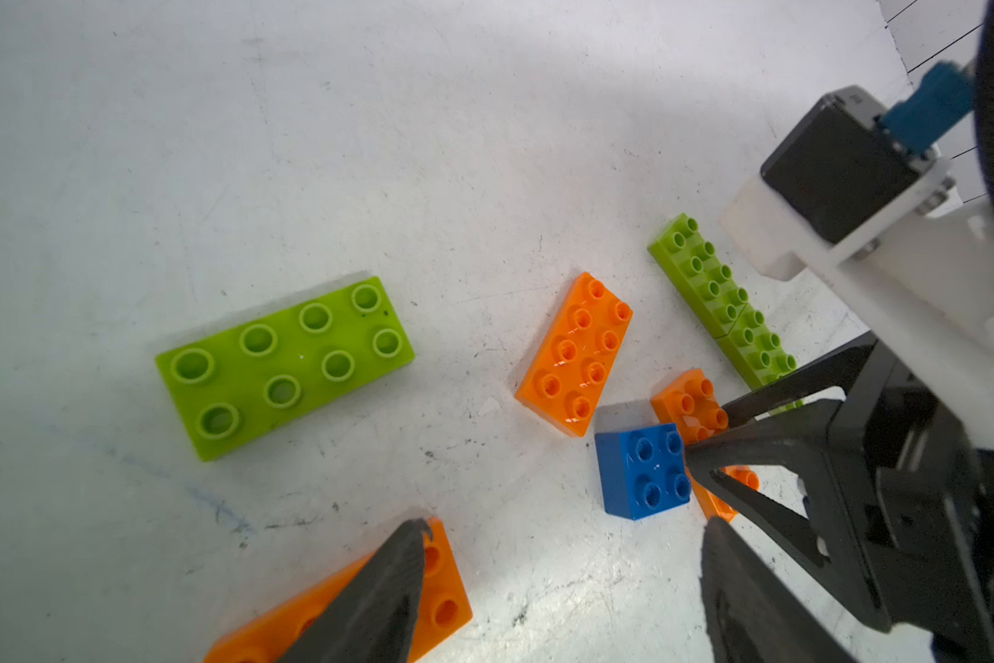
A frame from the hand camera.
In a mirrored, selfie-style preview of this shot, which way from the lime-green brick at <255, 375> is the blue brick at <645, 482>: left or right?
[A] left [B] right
[A] left
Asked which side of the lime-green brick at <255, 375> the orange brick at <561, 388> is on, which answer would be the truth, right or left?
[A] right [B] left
[A] right
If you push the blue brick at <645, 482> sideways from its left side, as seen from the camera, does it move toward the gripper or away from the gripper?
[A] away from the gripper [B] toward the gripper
[A] away from the gripper
